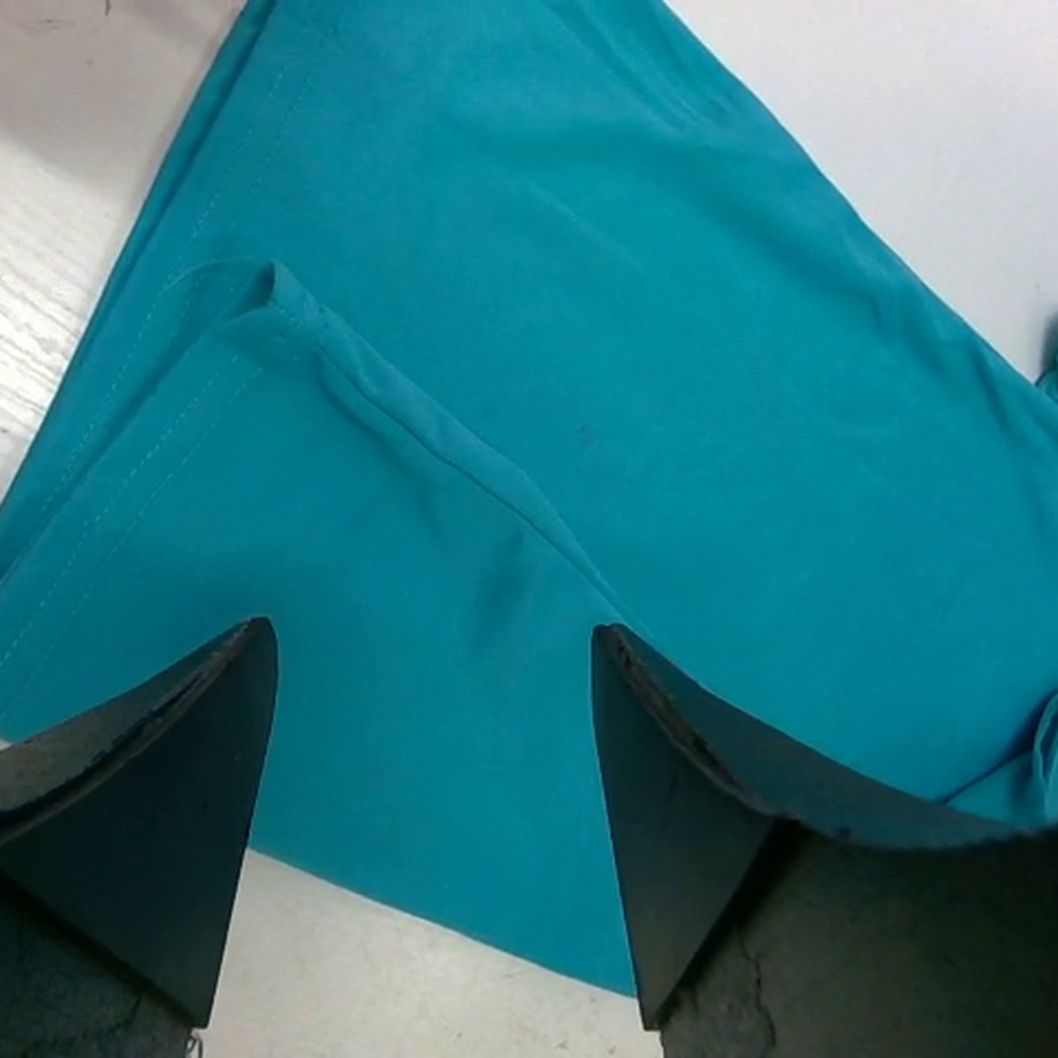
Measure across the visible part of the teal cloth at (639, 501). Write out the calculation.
Real size ~ 30.8 cm
Edges: (448, 922), (799, 150)
Apparent size = sqrt((799 - 448)**2 + (922 - 150)**2) = 848 px
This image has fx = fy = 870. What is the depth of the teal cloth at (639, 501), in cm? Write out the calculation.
Depth = focal length * real size / apparent size = 870 * 30.8 / 848 = 31.6 cm
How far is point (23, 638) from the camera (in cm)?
21.9
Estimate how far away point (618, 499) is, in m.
0.303
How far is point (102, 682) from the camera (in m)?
0.229
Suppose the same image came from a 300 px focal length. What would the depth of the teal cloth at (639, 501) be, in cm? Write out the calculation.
Depth = focal length * real size / apparent size = 300 * 30.8 / 848 = 10.9 cm
